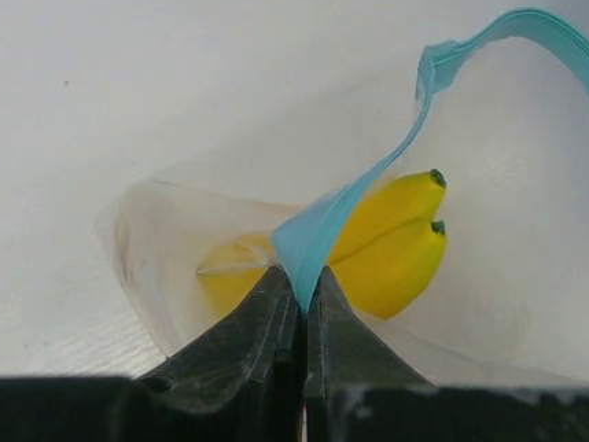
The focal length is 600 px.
(1) Estimate how far from the lens pixel (245, 324) is.
Solution: 103 millimetres
(2) distance camera pixel (142, 21)
Solution: 434 millimetres
(3) Of pixel (510, 54) and pixel (95, 262), which has the smaller depth?
Solution: pixel (95, 262)
